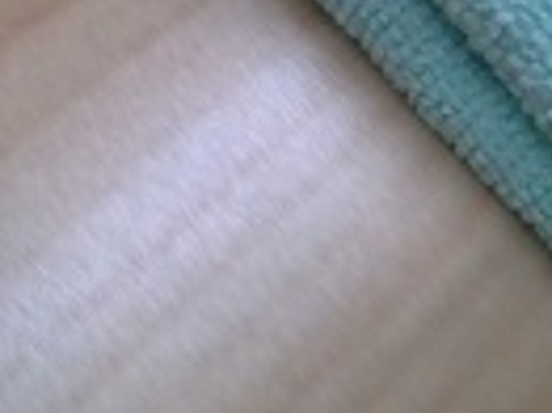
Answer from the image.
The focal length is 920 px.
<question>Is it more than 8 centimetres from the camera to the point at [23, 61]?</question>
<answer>Yes.</answer>
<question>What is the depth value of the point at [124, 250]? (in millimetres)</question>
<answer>That's 99 millimetres.</answer>
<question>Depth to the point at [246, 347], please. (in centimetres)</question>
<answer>Depth: 9.7 centimetres.</answer>
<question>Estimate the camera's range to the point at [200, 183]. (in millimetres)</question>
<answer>Maybe 102 millimetres.</answer>
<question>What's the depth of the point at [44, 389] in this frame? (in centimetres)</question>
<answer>That's 9.4 centimetres.</answer>
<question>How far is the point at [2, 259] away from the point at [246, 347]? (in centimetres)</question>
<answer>approx 2.8 centimetres</answer>
